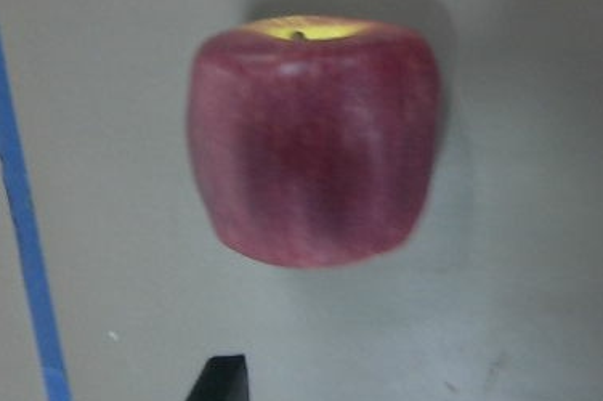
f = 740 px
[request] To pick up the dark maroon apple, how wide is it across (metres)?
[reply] 0.082 meters
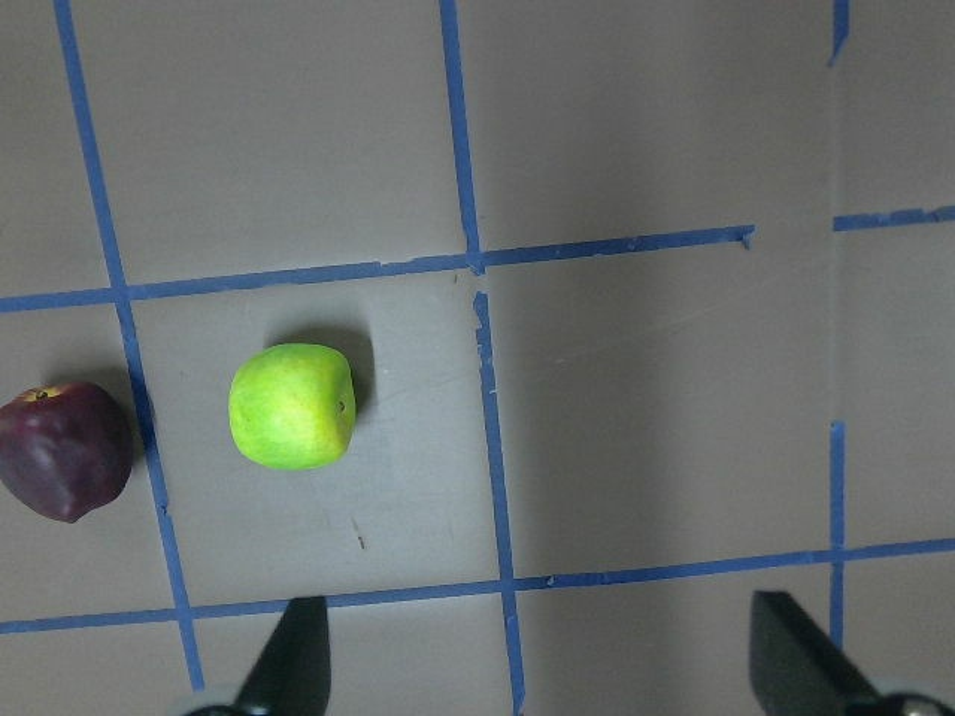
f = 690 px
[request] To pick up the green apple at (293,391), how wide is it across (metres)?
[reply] 0.074 meters
